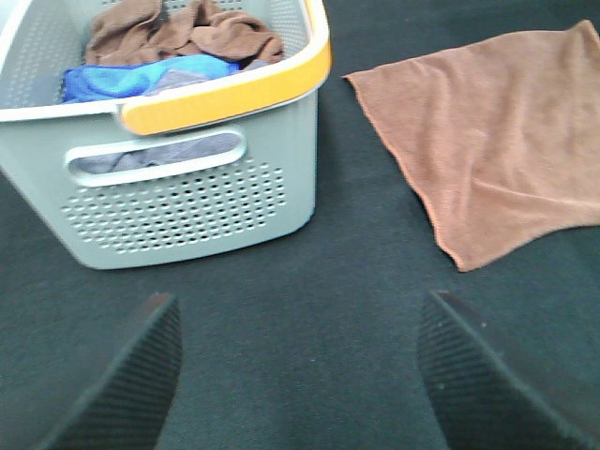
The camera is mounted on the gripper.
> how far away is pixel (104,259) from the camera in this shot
40.5 centimeters
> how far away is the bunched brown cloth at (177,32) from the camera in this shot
58.7 centimeters
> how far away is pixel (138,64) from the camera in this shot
55.2 centimeters
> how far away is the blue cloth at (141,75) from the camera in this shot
50.0 centimeters
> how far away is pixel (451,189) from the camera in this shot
46.7 centimeters
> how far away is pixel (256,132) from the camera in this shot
32.4 centimeters
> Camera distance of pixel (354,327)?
38.2 centimeters
